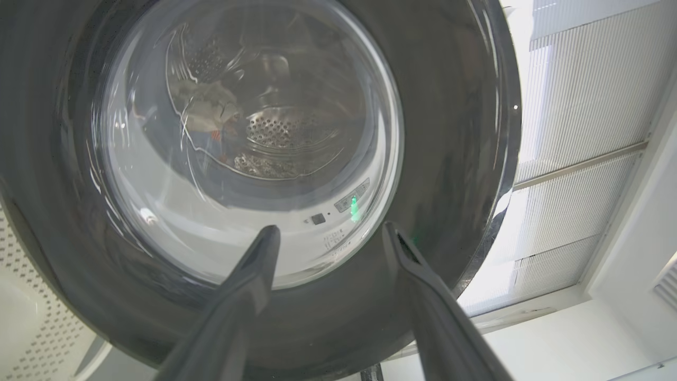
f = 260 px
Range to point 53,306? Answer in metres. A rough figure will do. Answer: About 0.36 metres.
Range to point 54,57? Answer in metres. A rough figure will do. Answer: About 0.21 metres.
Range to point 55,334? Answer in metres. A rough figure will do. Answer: About 0.33 metres.
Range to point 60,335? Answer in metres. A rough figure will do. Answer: About 0.33 metres.
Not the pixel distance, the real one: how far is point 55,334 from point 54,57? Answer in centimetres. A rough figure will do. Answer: Roughly 37 centimetres in a straight line.
